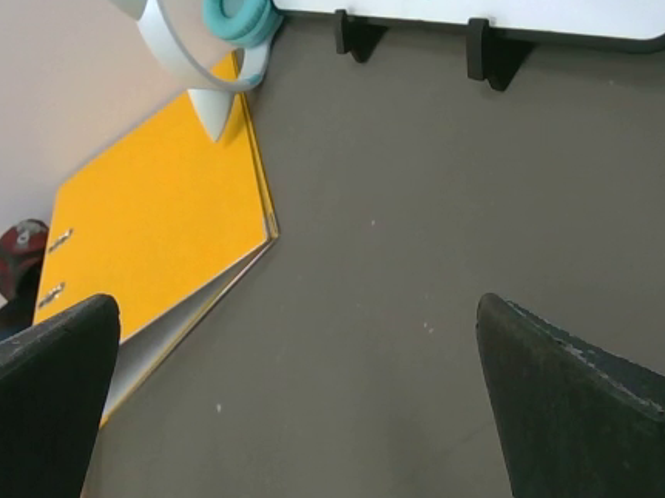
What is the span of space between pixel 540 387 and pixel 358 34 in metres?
0.369

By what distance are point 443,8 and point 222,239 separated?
0.239 metres

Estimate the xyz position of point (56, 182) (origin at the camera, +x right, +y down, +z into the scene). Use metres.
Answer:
(-0.341, -0.082, 0.729)

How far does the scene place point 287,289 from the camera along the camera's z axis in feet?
1.344

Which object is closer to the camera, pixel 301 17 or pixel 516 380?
pixel 516 380

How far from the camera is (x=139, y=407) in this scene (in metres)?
0.507

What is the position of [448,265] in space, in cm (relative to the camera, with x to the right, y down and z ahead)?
(5.8, 0.8, 30.9)

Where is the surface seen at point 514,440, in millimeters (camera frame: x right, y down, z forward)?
(38, 40, 128)

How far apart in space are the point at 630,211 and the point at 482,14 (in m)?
0.131

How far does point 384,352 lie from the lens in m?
0.319

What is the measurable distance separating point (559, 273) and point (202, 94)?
358mm

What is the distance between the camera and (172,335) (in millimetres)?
490

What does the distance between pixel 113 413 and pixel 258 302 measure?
212mm

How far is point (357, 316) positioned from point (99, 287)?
0.297 m

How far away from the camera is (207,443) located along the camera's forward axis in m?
0.411

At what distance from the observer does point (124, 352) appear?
501 mm

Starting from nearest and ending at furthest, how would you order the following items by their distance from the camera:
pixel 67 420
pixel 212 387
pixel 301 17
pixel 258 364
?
pixel 67 420 → pixel 258 364 → pixel 212 387 → pixel 301 17

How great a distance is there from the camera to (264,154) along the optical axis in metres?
0.511

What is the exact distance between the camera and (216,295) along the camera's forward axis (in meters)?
0.468

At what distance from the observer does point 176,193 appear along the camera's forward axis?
554 mm

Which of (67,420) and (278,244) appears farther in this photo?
(278,244)

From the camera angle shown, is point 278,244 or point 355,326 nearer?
point 355,326

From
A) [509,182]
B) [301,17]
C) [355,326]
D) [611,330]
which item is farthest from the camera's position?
[301,17]
